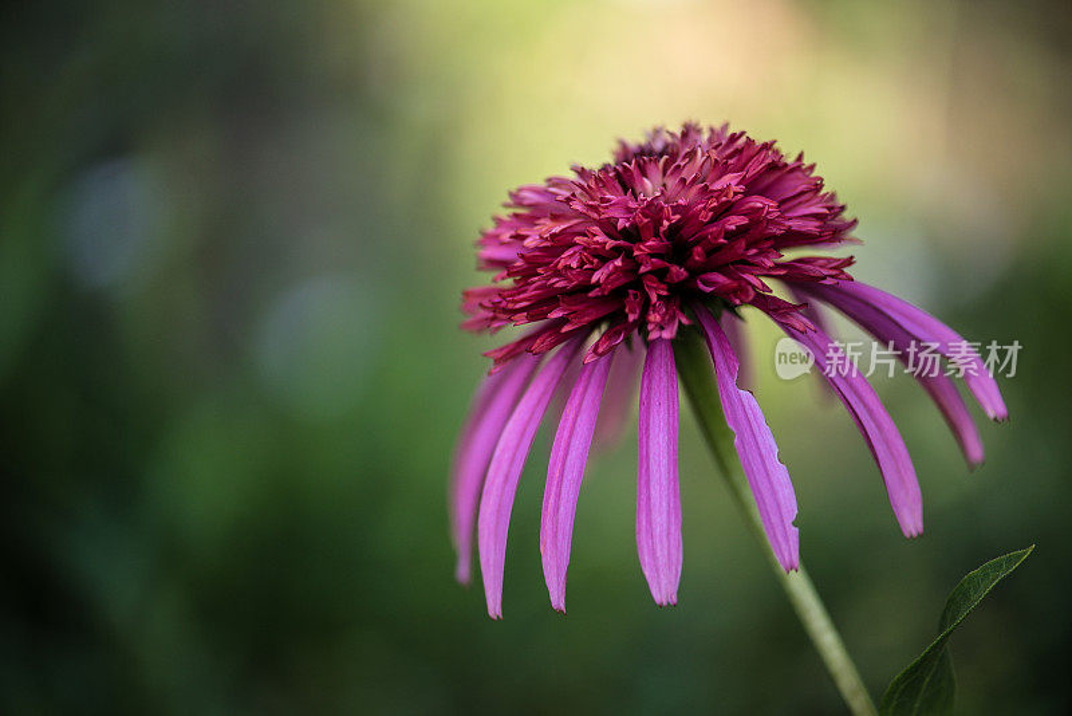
[request] Find the distance between the drooping petal near (512, 472) and the camera. Give it in centimetres. Round it.
[reply] 15 centimeters
[request] Tell me the distance from the viewpoint to the frilly center florets near (654, 240). Give it in centimetres. Round it.
[reply] 14 centimeters
[request] Could you tell me how long the frilly center florets near (654, 240) is in the real world (centimetres)? Round it.
[reply] 5 centimeters
[request] In the real world, how long is the drooping petal near (512, 472) (centimetres)? Round it.
[reply] 4 centimeters
